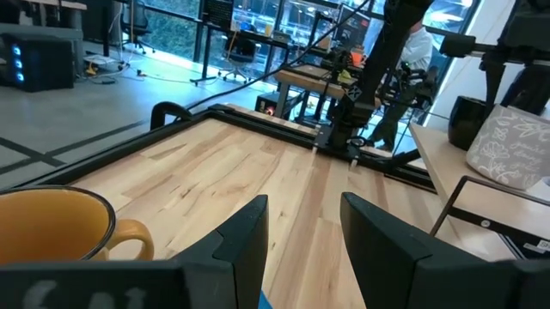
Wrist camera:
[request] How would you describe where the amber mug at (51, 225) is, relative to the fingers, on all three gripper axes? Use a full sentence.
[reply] Relative to the gripper's fingertips, the amber mug at (51, 225) is positioned 218 millimeters left, 90 millimeters down and 119 millimeters forward.
